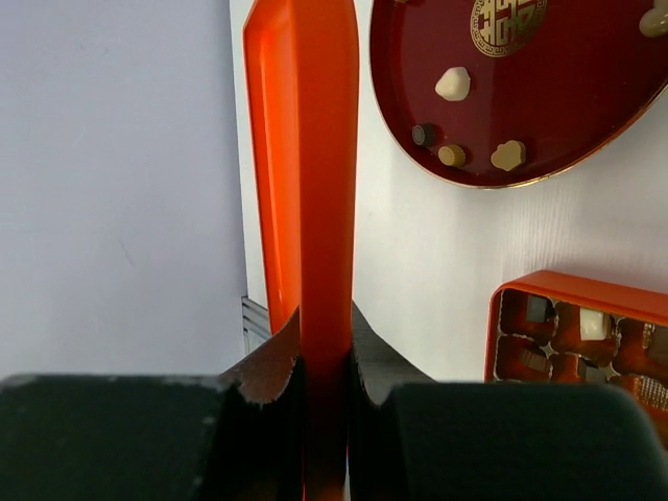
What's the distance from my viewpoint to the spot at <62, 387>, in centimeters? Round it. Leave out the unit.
3

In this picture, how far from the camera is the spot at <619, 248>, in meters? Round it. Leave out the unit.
0.31

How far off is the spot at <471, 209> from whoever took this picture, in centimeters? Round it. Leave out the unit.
41

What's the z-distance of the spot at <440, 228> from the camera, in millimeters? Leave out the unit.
446

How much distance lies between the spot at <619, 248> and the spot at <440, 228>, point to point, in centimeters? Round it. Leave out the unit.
17

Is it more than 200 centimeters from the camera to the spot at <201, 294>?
No

